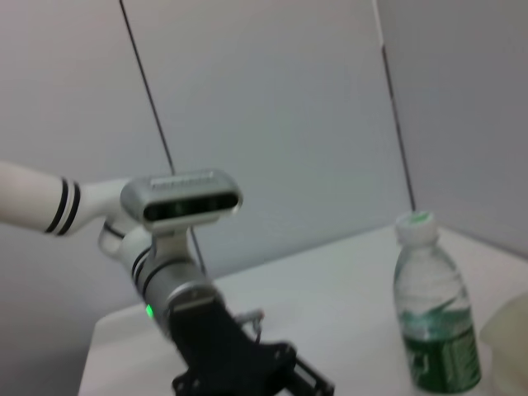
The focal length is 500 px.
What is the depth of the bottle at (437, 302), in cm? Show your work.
Real size ~ 5.8 cm
Endpoints: (396, 311), (468, 296)
Size in the image = sqrt((468 - 396)**2 + (311 - 296)**2) = 74 px
Depth = focal length * real size / size in the image = 500 * 5.8 / 74 = 39.2 cm
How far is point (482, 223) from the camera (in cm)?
74.9
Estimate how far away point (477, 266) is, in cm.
66.9
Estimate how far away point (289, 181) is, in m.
0.881
